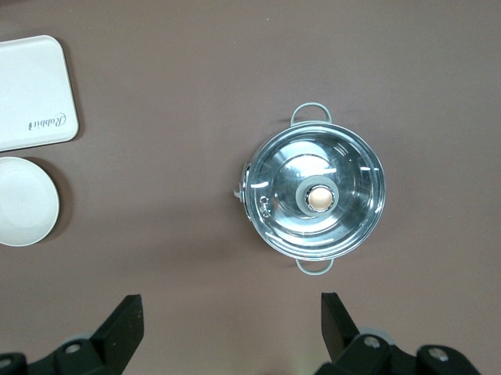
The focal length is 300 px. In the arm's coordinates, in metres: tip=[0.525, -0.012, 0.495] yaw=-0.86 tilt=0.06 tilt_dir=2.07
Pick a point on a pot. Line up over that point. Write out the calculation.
Pot: pixel (311, 191)
Where the gripper would land: (257, 199)
Error right in the picture: about 0.088 m
Error up in the picture: about 0.022 m
Picture right, in the arm's axes = (cos(yaw), sin(yaw)) = (cos(-0.86), sin(-0.86)) = (0.652, -0.758)
Picture up, in the arm's axes = (-sin(yaw), cos(yaw)) = (0.758, 0.652)
Move = error right * picture right + error up * picture up = 0.088 * (0.652, -0.758) + 0.022 * (0.758, 0.652) = (0.074, -0.052) m
Goal = tip + move = (0.525, -0.012) + (0.074, -0.052) = (0.599, -0.064) m
Length of the move = sqrt(0.074^2 + (-0.052)^2) = 0.090 m
Lined up before moving (within 0.02 m)? 0.090 >= 0.02, so no
